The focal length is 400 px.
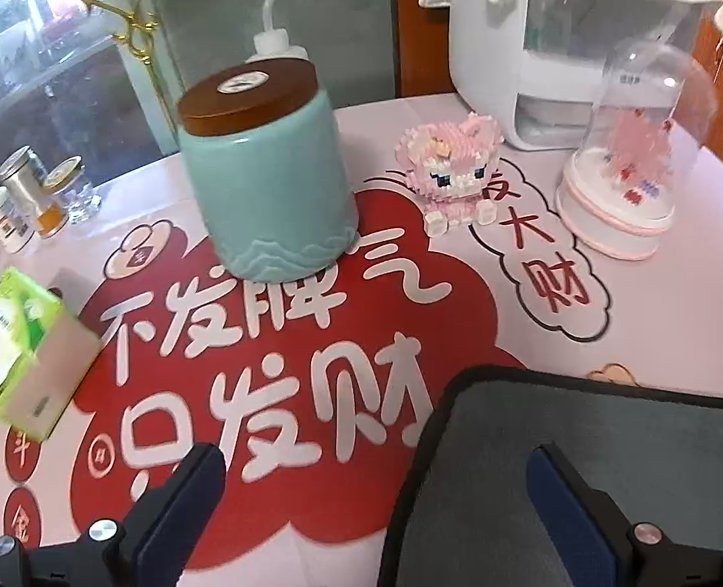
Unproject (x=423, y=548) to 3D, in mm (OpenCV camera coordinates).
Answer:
(30, 122, 164)

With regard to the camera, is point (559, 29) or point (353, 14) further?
point (353, 14)

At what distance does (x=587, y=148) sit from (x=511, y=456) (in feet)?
0.77

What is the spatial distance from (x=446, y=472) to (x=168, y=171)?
0.42 m

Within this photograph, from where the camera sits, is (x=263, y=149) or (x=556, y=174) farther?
(x=556, y=174)

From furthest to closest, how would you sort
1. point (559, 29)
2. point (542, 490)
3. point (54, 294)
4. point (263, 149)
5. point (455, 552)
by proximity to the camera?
point (54, 294) > point (559, 29) > point (263, 149) > point (455, 552) > point (542, 490)

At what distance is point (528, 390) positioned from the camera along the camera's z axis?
0.691 feet

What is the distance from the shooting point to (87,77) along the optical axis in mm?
353

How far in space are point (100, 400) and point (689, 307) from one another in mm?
465

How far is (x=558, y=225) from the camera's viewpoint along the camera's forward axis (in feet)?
1.01

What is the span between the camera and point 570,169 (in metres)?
0.29

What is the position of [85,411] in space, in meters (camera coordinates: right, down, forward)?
(-0.209, 0.082, 0.241)

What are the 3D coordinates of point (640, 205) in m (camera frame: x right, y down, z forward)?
(0.216, -0.076, 0.255)

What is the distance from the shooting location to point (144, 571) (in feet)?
0.19

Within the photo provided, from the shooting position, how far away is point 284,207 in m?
0.23

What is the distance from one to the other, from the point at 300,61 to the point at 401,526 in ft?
0.90

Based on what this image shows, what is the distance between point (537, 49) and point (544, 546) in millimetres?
360

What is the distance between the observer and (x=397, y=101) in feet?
1.49

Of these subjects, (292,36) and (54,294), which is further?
(292,36)

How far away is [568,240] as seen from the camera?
297 millimetres

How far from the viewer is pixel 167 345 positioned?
10.62 inches

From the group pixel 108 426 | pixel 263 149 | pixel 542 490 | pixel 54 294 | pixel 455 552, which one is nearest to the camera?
pixel 542 490

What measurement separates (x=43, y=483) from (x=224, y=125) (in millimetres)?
282
